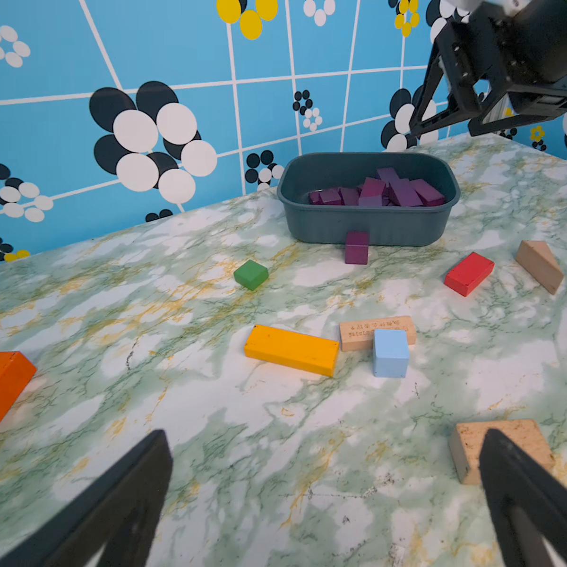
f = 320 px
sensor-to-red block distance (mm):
377
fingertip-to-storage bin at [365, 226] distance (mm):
339
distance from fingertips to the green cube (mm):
308
